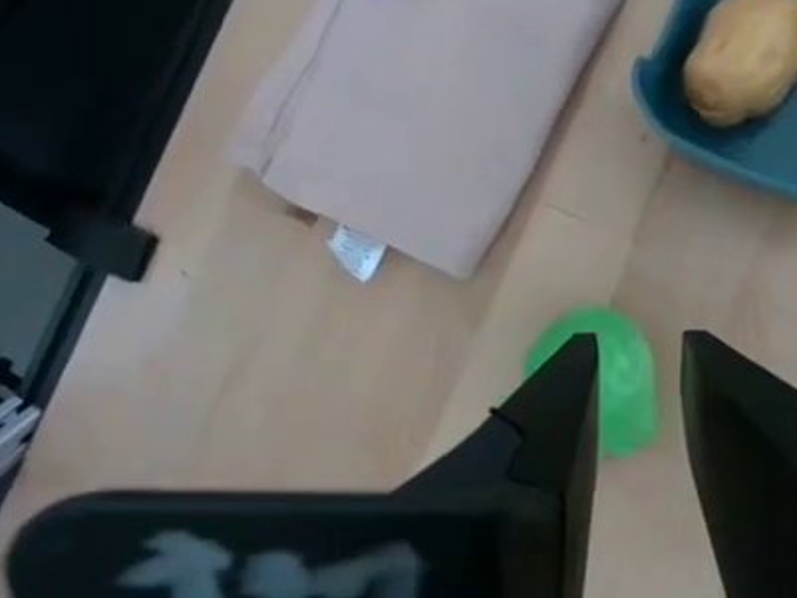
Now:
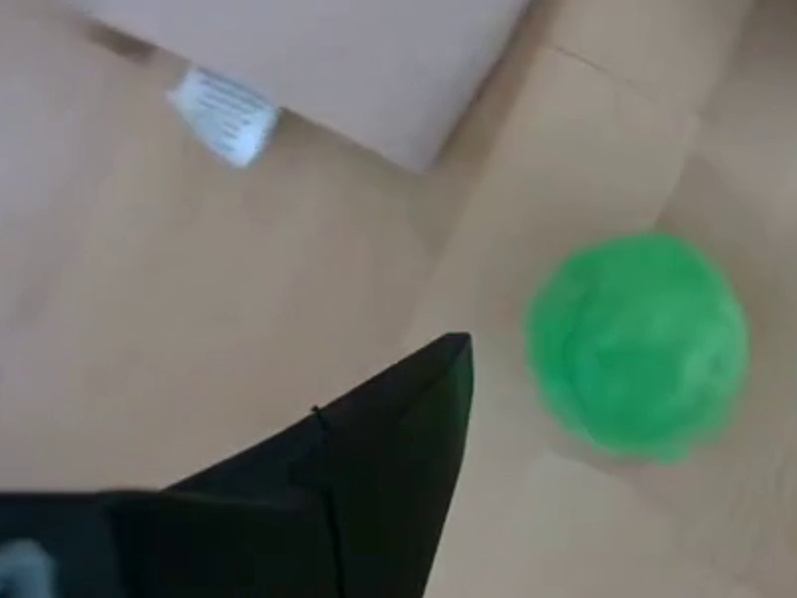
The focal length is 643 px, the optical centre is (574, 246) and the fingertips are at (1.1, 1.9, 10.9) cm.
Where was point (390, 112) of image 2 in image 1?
[446, 245]
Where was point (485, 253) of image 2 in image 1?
[504, 326]
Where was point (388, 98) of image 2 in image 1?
[446, 238]
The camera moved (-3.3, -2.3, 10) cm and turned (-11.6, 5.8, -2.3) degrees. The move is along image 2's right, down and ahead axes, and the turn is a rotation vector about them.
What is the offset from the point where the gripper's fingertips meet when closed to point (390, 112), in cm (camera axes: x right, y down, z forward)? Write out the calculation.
Match in image 1: (446, 245)
Lens distortion: small, but there's too little parallax to triangulate reliably
Depth by eye ≈ 14.5 cm
Right of the camera = (x - centre x) · depth / focal length = (390 - 574) · 14.5 / 643 = -4.1 cm
Down from the camera = (y - centre y) · depth / focal length = (112 - 246) · 14.5 / 643 = -3.0 cm
Offset = (right, down, depth) - fingertips = (-4.1, -3.0, 14.5) - (1.1, 1.9, 10.9) = (-5.2, -4.9, 3.6) cm
Between the fingers? no
